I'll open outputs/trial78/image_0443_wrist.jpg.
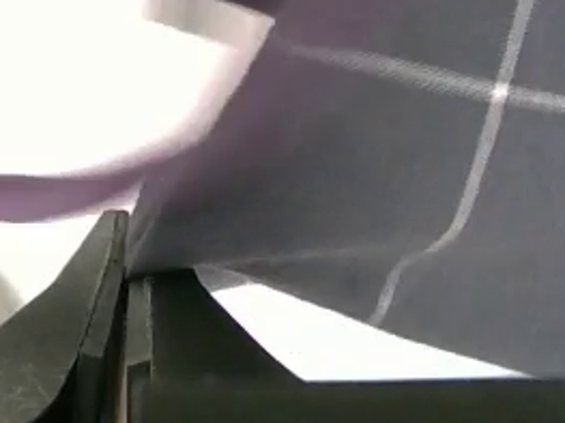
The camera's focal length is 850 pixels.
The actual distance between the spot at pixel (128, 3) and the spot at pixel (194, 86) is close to 0.040 m.
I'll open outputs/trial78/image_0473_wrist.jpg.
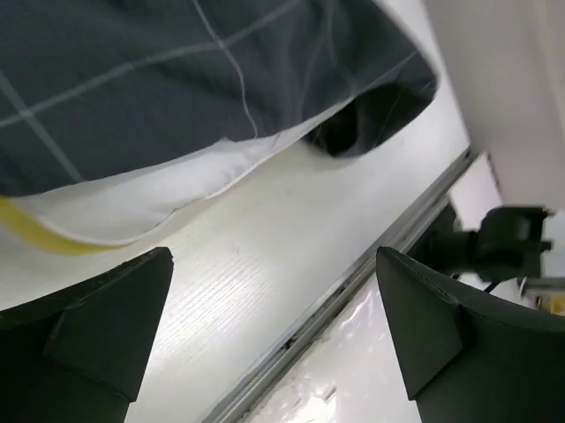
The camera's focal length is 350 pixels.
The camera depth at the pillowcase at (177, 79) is 0.171 m.
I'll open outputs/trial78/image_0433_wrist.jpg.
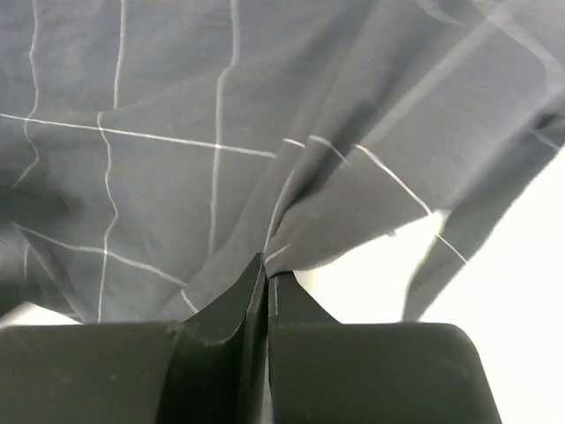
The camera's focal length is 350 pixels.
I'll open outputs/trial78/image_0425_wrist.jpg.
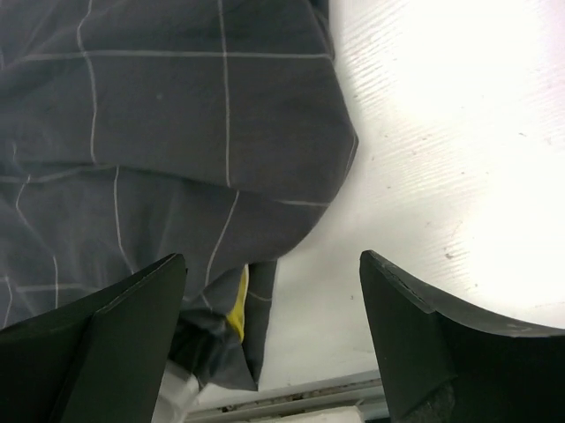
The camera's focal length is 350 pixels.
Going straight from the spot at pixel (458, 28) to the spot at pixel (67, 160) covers 0.296 m.
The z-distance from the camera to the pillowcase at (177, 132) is 0.240 m.
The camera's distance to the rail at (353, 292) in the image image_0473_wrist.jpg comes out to 0.407 m.
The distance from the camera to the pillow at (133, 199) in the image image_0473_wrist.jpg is 0.173 m.
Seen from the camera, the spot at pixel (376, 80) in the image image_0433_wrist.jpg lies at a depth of 0.166 m.
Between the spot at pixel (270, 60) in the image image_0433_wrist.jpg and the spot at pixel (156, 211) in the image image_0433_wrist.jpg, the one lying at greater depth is the spot at pixel (156, 211) in the image image_0433_wrist.jpg.
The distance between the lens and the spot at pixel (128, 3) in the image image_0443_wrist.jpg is 0.306 m.
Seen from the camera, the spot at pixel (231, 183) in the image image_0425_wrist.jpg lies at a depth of 0.241 m.
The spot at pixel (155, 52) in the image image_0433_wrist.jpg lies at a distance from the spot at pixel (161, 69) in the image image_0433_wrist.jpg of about 0.013 m.
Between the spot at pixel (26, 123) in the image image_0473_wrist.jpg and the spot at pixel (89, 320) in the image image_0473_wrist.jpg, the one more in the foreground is the spot at pixel (89, 320) in the image image_0473_wrist.jpg.
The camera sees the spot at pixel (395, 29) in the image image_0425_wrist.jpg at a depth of 0.254 m.
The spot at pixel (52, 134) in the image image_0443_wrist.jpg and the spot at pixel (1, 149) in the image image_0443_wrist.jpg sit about 0.024 m from each other.
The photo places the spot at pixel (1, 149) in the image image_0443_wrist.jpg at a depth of 0.331 m.
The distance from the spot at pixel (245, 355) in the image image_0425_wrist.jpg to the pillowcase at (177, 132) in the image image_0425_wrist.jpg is 0.222 m.
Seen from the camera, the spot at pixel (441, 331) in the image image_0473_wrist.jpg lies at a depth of 0.089 m.
